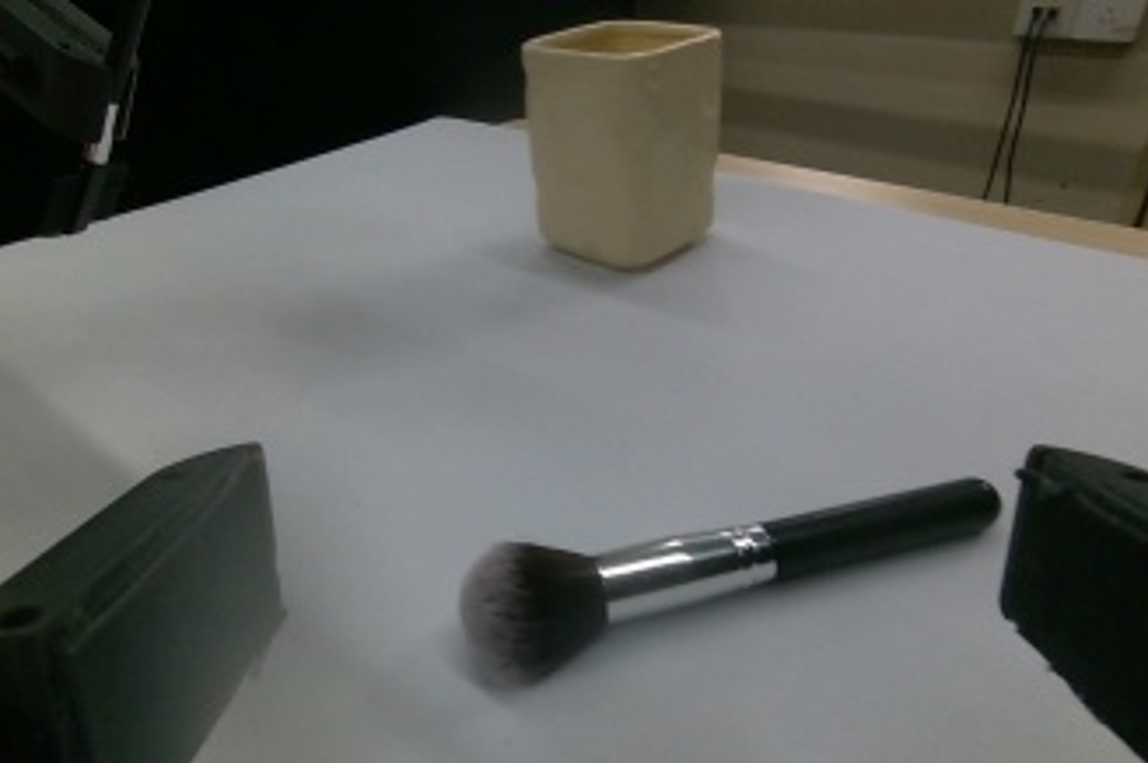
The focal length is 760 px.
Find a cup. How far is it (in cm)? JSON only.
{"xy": [624, 141], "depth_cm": 36.1}
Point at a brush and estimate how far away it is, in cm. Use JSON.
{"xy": [705, 558], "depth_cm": 21.1}
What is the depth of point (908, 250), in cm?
40.6
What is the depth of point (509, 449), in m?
0.285
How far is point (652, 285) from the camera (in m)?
0.390
